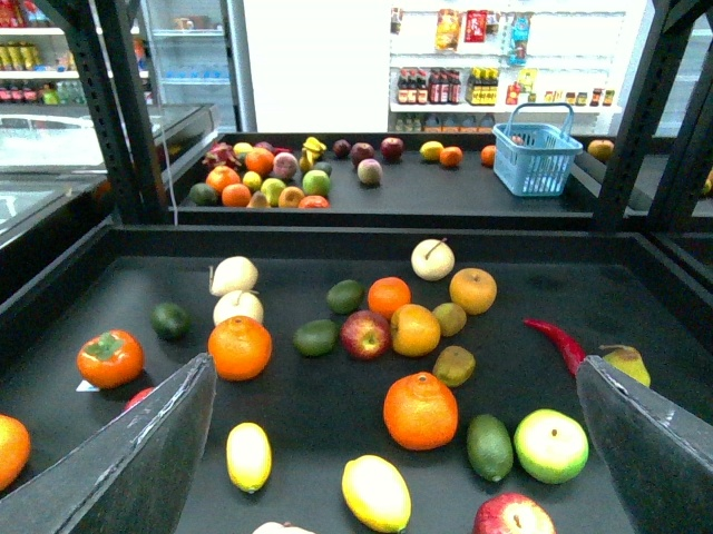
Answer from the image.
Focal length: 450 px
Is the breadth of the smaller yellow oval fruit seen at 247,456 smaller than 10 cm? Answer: Yep.
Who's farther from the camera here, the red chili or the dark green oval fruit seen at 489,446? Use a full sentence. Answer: Out of the red chili and the dark green oval fruit seen at 489,446, the one further from the camera is the red chili.
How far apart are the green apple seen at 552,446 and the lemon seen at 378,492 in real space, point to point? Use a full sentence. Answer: A string stretched from the green apple to the lemon would measure 21.2 cm.
